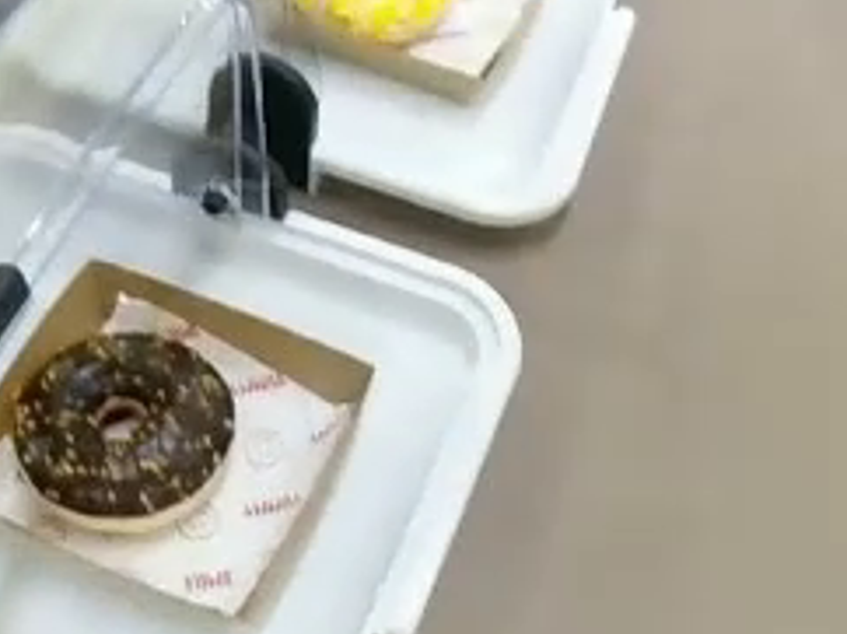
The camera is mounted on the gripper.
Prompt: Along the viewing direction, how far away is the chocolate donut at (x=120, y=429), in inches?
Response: 20.6

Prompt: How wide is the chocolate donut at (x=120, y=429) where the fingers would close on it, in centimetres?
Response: 9.2

